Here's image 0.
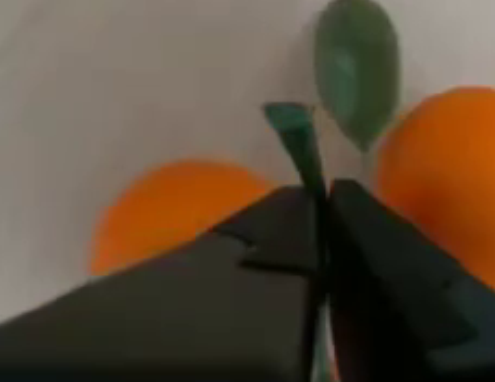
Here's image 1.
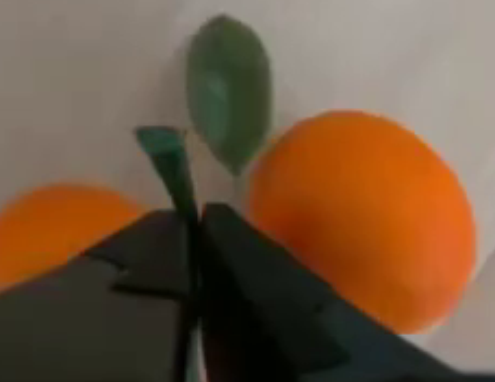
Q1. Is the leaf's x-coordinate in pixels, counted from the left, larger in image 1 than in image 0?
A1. no

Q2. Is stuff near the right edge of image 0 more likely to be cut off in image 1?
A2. no

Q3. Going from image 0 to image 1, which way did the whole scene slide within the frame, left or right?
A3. left

